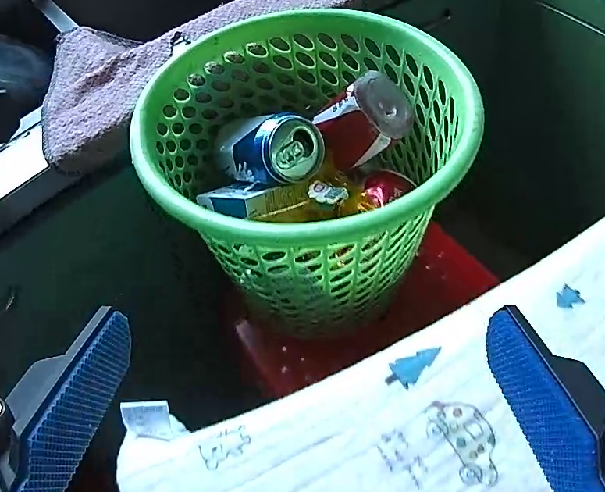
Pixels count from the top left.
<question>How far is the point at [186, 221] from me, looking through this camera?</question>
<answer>29.0 centimetres</answer>
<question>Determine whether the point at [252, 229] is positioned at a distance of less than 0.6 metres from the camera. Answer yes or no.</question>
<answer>yes</answer>
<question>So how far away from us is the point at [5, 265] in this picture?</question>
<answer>39.5 centimetres</answer>
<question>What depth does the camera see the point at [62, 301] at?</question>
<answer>47.0 centimetres</answer>
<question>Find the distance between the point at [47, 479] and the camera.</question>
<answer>7.1 centimetres</answer>
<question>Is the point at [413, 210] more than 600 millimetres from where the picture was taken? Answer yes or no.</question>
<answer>no</answer>
